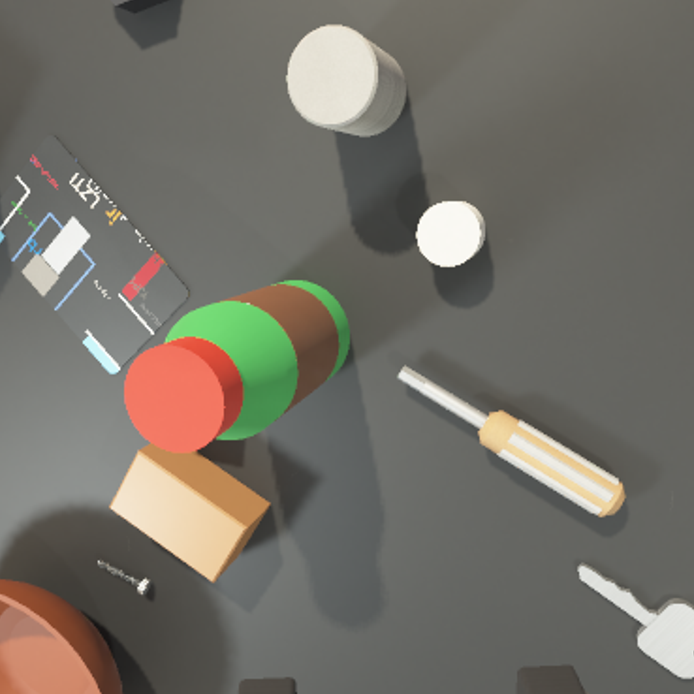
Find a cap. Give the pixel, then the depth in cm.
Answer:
(450, 234), 26.4 cm

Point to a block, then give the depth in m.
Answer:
(189, 508), 0.302 m

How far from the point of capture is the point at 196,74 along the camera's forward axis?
29.6cm

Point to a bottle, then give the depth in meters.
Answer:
(236, 365), 0.216 meters

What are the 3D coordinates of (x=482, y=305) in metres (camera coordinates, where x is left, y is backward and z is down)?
(-0.049, -0.283, -0.015)

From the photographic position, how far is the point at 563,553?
0.956 ft

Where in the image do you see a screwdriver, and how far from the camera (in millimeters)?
(531, 452), 272 millimeters

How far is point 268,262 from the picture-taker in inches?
11.88

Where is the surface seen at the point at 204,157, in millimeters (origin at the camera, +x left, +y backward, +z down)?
(55, -301, -72)

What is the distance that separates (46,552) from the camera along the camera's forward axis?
0.360m

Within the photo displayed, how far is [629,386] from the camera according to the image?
274mm

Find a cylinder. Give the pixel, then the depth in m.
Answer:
[345, 81], 0.238 m

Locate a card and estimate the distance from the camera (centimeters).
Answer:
(85, 256), 32.2 centimeters

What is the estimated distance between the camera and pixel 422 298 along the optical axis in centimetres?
28.8

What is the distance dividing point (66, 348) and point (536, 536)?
0.693 ft

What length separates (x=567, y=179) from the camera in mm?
267

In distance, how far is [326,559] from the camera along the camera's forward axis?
0.319 meters
